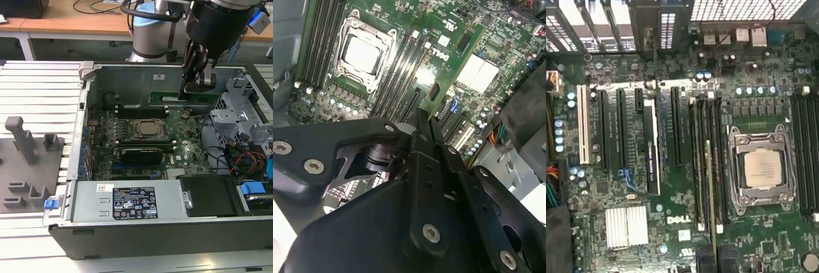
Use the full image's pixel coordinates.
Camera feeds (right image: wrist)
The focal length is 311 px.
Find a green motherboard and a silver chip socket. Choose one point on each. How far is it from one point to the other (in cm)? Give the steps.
Green motherboard: pixel (768, 234), depth ~ 36.0 cm
Silver chip socket: pixel (761, 168), depth ~ 35.7 cm
Offset in the image plane ~ 7.7 cm
Depth offset = 36.0 - 35.7 = 0.3 cm
Straight-line distance = sqrt(offset in the image plane**2 + depth offset**2) = sqrt(7.7**2 + 0.3**2) = 7.7 cm
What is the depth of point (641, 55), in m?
0.358
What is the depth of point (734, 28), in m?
0.347
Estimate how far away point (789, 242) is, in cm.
36.2
